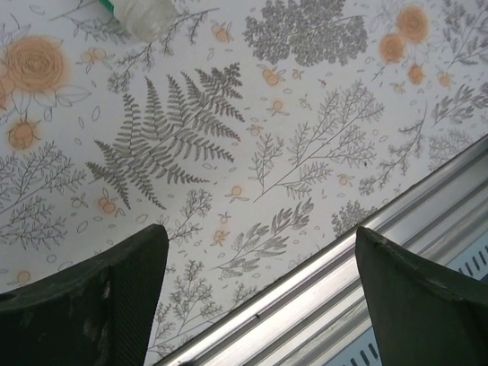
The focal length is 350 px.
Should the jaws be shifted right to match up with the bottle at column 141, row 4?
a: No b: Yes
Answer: a
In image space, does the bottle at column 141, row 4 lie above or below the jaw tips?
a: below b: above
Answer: b
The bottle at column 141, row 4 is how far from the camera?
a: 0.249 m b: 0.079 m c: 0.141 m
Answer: a
